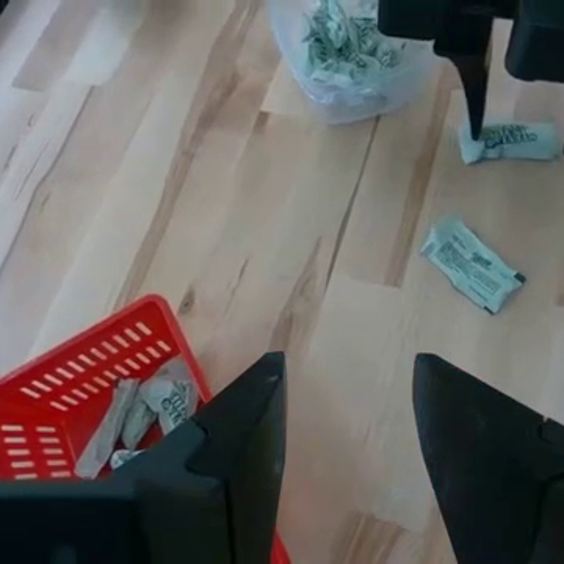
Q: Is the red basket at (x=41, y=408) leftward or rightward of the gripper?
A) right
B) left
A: B
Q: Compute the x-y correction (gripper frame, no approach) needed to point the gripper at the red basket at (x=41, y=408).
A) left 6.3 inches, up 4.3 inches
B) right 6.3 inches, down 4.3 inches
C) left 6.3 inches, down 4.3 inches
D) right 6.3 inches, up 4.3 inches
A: C
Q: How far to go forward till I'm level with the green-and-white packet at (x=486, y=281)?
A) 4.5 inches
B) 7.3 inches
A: B
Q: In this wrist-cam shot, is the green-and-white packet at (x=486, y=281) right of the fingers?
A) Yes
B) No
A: A
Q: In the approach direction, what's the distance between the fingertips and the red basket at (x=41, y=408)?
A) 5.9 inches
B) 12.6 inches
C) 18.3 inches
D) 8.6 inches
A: A
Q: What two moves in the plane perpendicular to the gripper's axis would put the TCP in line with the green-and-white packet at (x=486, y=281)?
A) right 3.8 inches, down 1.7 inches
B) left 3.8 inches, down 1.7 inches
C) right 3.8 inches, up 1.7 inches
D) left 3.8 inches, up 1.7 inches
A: A
